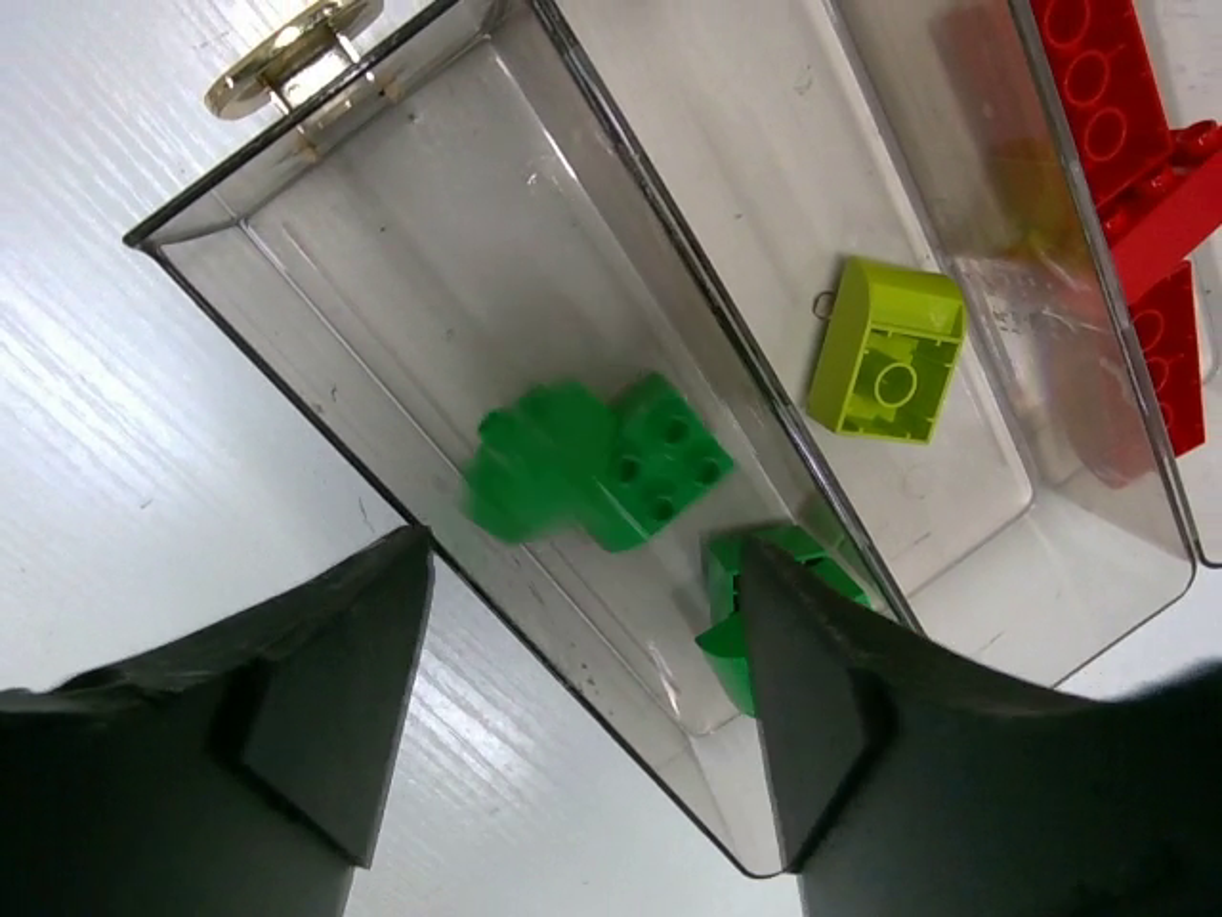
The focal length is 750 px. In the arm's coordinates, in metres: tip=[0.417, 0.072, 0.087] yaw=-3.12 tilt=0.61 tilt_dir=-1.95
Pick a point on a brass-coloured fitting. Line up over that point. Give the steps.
Brass-coloured fitting: pixel (289, 46)
Spot straight below the gripper: (536, 464)
Error right in the picture ≈ -0.047 m
Error up in the picture ≈ 0.092 m
Picture right, in the arm's axes = (cos(yaw), sin(yaw)) = (cos(-3.12), sin(-3.12)) = (-1.000, -0.022)
Picture up, in the arm's axes = (-sin(yaw), cos(yaw)) = (0.022, -1.000)
Move = error right × picture right + error up × picture up = -0.047 × (-1.000, -0.022) + 0.092 × (0.022, -1.000) = (0.049, -0.091) m
New position = tip + move = (0.417, 0.072) + (0.049, -0.091) = (0.466, -0.019) m
Length of the move = √(0.049² + (-0.091)²) = 0.103 m
Lined up to begin with (within 0.02 m)? 0.103 ≥ 0.02, so no
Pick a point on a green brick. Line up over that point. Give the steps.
Green brick: pixel (640, 469)
Spot straight below the gripper: (536, 464)
Error right in the picture ≈ 0.027 m
Error up in the picture ≈ -0.001 m
Picture right, in the arm's axes = (cos(yaw), sin(yaw)) = (cos(-3.12), sin(-3.12)) = (-1.000, -0.022)
Picture up, in the arm's axes = (-sin(yaw), cos(yaw)) = (0.022, -1.000)
Move = error right × picture right + error up × picture up = 0.027 × (-1.000, -0.022) + (-0.001) × (0.022, -1.000) = (-0.027, 0.000) m
New position = tip + move = (0.417, 0.072) + (-0.027, 0.000) = (0.390, 0.072) m
Length of the move = √((-0.027)² + 0.000²) = 0.027 m
Lined up to begin with (within 0.02 m)? 0.027 ≥ 0.02, so no
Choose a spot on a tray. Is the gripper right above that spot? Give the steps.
Tray: pixel (327, 213)
Spot straight below the gripper: (536, 464)
Error right in the picture ≈ -0.048 m
Error up in the picture ≈ 0.063 m
Picture right, in the arm's axes = (cos(yaw), sin(yaw)) = (cos(-3.12), sin(-3.12)) = (-1.000, -0.022)
Picture up, in the arm's axes = (-sin(yaw), cos(yaw)) = (0.022, -1.000)
Move = error right × picture right + error up × picture up = -0.048 × (-1.000, -0.022) + 0.063 × (0.022, -1.000) = (0.049, -0.062) m
New position = tip + move = (0.417, 0.072) + (0.049, -0.062) = (0.466, 0.010) m
Length of the move = √(0.049² + (-0.062)²) = 0.079 m
Lined up (within 0.02 m)? 0.079 ≥ 0.02, so no
